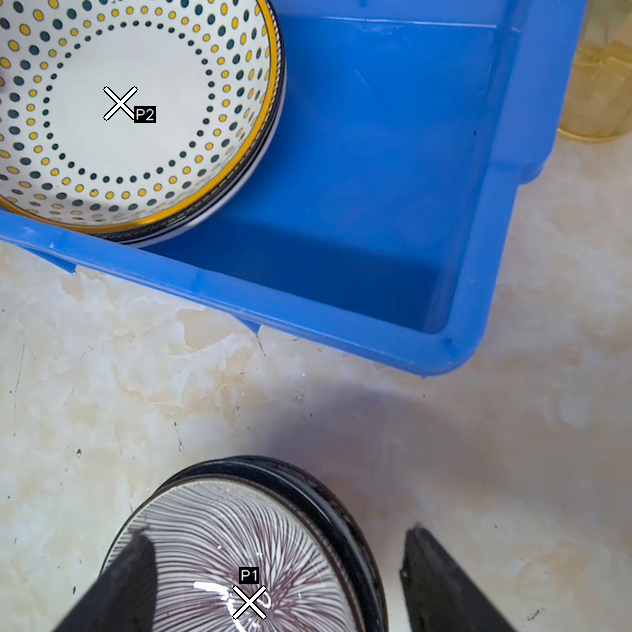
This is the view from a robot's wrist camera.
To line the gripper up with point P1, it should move 11 mm left and 96 mm down.
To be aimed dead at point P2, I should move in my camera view up.
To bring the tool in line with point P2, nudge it left.
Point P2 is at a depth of 277 mm.
